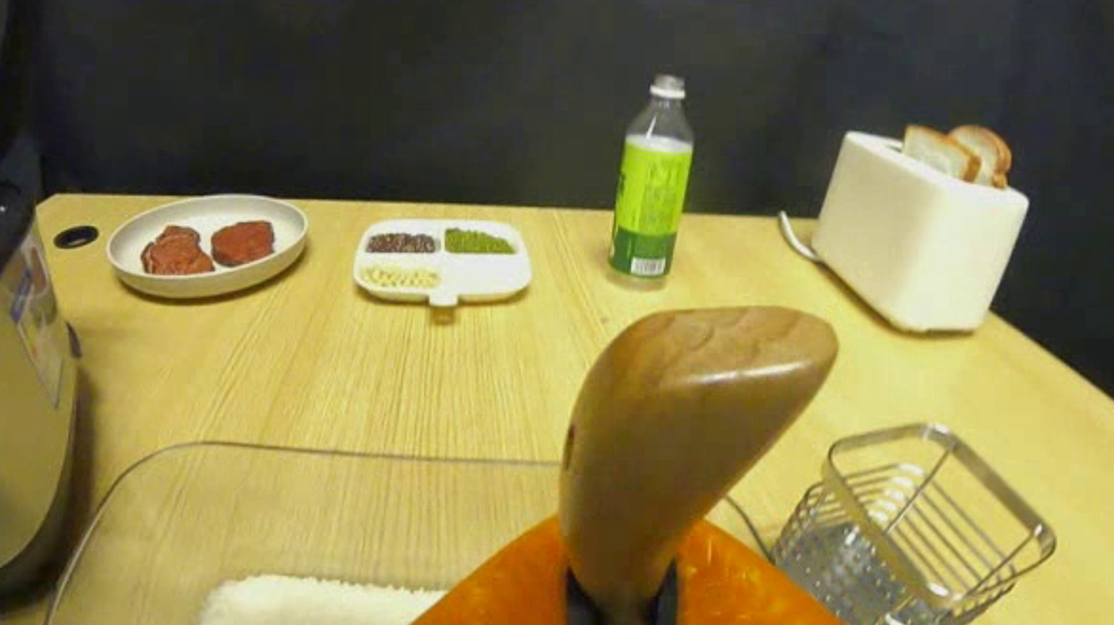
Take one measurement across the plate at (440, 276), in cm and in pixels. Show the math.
Real size ≈ 16.2 cm
Opposite edges: (354, 263), (529, 263)
Apparent size = 529 − 354 = 175 px
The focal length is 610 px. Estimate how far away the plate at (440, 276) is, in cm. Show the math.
Distance from the camera = focal length × real size ÷ apparent size = 610 × 16.2 ÷ 175 = 56.5 cm
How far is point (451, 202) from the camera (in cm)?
75.7
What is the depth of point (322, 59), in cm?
63.6
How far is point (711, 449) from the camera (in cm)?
7.8
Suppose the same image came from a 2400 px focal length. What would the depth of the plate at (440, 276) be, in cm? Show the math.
Distance from the camera = focal length × real size ÷ apparent size = 2400 × 16.2 ÷ 175 = 222.2 cm
